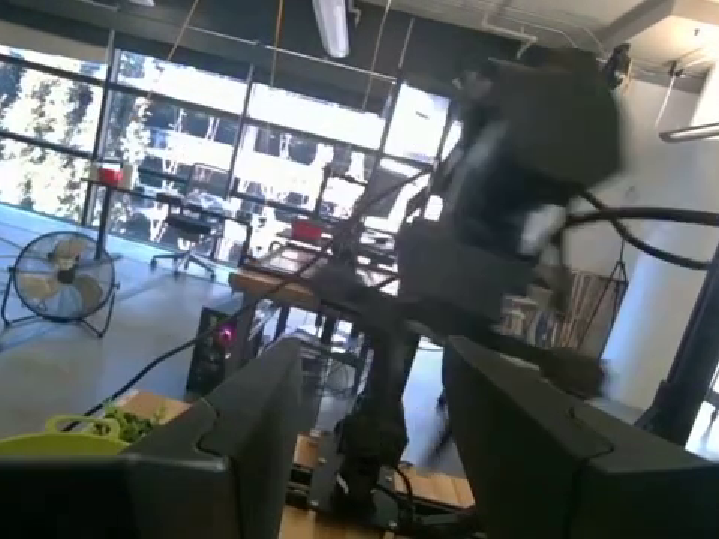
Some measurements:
[request] how about the spot at (680, 416), is it farther than 4.7 feet from the camera
A. No B. Yes
[reply] A.
[request] How far does the camera sit from the spot at (36, 225)?
A. 10.7 feet B. 15.1 feet
[reply] B.
[request] In terms of depth, which comes first from the camera: the spot at (78, 364) or the spot at (249, 324)?
A. the spot at (249, 324) B. the spot at (78, 364)
[reply] A.
[request] For the spot at (235, 175) and the spot at (339, 482), whose distance to the camera is larger?
A. the spot at (339, 482) B. the spot at (235, 175)
[reply] B.
[request] Depth to the spot at (101, 165), please.
A. 8.9 feet B. 14.3 feet C. 23.1 feet D. 37.2 feet
[reply] B.
